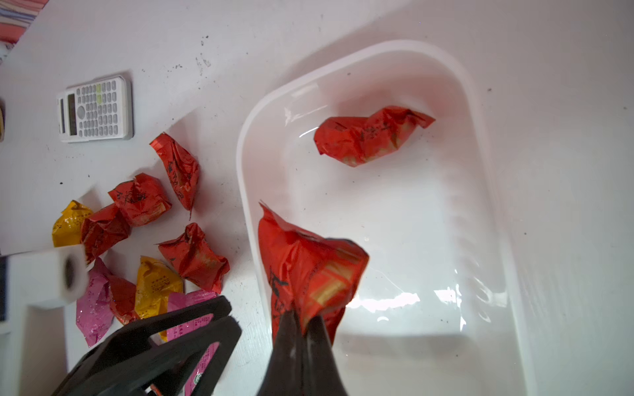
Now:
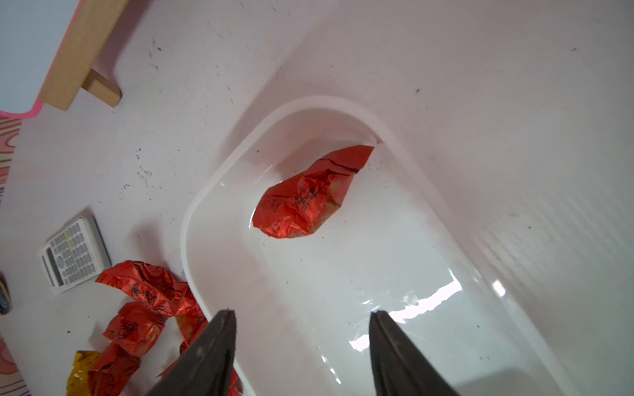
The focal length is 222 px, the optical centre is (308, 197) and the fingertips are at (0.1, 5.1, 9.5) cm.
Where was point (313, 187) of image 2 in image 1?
[386, 122]
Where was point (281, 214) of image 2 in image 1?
[345, 137]
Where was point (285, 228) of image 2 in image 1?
[342, 149]
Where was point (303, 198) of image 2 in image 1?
[374, 127]
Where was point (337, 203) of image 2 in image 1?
[397, 145]
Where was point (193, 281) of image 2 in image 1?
[242, 173]
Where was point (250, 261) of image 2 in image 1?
[279, 178]
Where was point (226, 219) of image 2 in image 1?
[276, 131]
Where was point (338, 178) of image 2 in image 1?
[412, 121]
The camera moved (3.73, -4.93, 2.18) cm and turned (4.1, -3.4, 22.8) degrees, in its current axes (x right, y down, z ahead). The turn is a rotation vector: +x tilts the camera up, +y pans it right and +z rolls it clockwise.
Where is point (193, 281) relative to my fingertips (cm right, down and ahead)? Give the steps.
In image 1: (242, 173)
Lens distortion: small, but non-square pixels can throw off triangulation
Depth ≈ 18.2 cm
Right of the camera ≈ -9.4 cm
Down from the camera ≈ 6.4 cm
From the fingertips = (right, down, depth) - fingertips = (-9.4, 6.4, 18.2) - (0.1, 5.1, 9.5) = (-9.5, 1.3, 8.7) cm
Is that point where the fingertips would close? no
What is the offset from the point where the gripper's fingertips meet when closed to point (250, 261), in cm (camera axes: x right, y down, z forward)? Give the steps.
In image 1: (279, 178)
Lens distortion: small, but non-square pixels can throw off triangulation
Depth ≈ 21.7 cm
Right of the camera ≈ -5.7 cm
Down from the camera ≈ 5.8 cm
From the fingertips = (right, down, depth) - fingertips = (-5.7, 5.8, 21.7) - (0.1, 5.1, 9.5) = (-5.8, 0.7, 12.2) cm
Is that point where the fingertips would close? no
